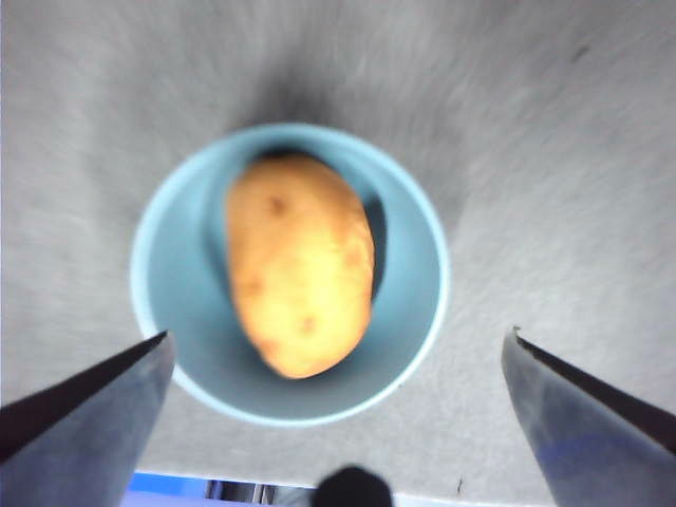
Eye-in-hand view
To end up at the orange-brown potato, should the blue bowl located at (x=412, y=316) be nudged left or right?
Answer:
left
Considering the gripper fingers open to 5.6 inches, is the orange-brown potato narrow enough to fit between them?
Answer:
yes
